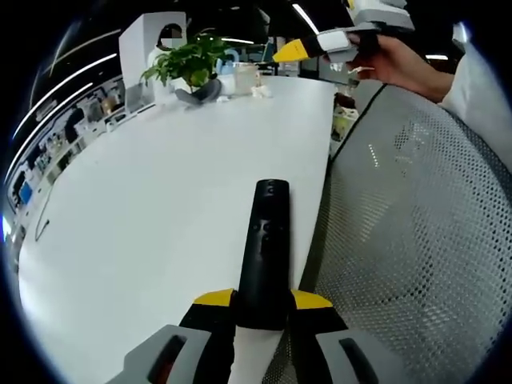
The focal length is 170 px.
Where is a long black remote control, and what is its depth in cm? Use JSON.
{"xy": [262, 299], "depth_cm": 9.6}
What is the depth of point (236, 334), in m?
0.099
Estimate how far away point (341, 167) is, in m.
0.219
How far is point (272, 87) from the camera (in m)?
0.670
